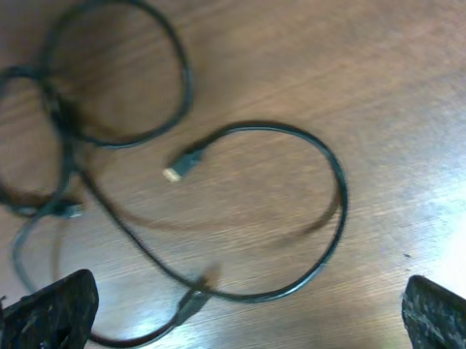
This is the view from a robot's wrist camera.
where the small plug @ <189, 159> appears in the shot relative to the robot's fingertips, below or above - above
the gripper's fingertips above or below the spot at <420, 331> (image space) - above
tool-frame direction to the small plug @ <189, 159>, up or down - down
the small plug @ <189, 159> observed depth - 25.5 cm
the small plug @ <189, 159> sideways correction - 5.2 cm left
